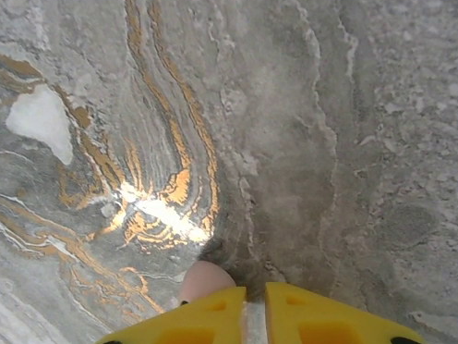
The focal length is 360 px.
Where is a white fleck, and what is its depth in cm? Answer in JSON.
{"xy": [38, 116], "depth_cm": 9.7}
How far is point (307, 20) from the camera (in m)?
0.077
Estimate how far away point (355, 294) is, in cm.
9.2
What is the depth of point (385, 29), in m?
0.075
